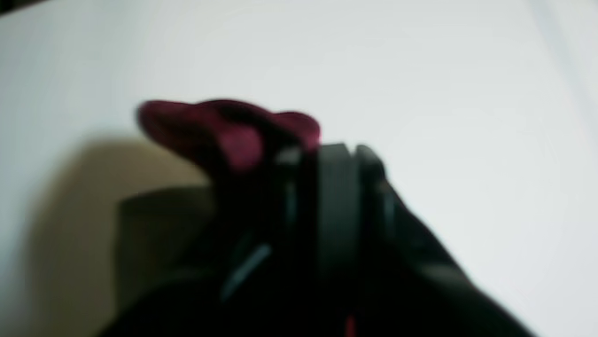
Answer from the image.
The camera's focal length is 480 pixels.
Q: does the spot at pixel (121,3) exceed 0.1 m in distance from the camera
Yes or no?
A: Yes
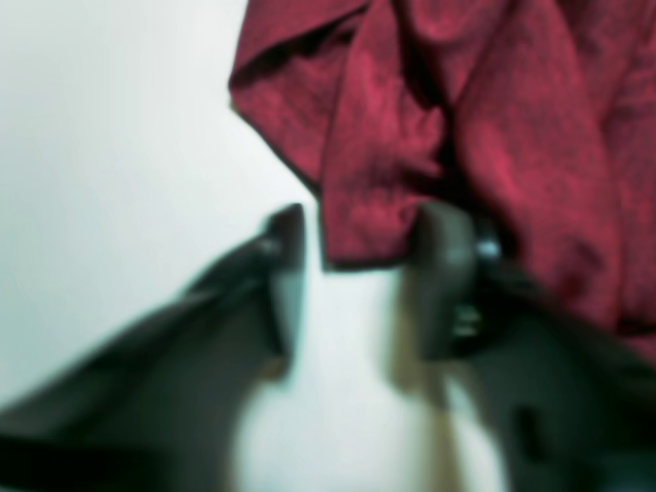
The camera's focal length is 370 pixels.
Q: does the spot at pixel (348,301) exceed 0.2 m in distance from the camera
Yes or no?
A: No
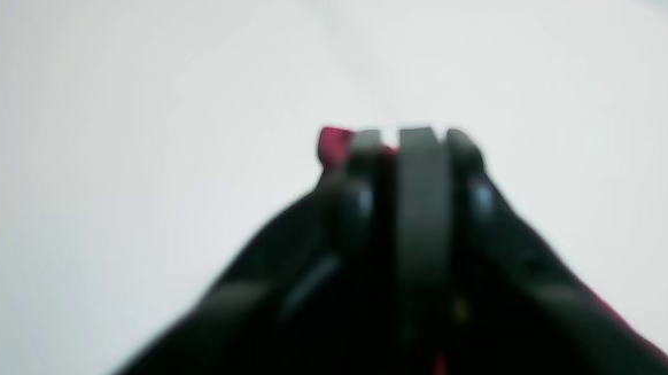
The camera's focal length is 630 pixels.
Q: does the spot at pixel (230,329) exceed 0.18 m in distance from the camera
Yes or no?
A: No
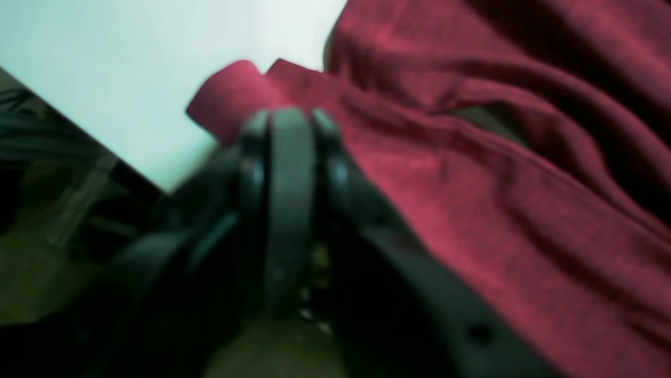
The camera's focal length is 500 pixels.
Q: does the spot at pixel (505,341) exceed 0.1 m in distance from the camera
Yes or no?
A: No
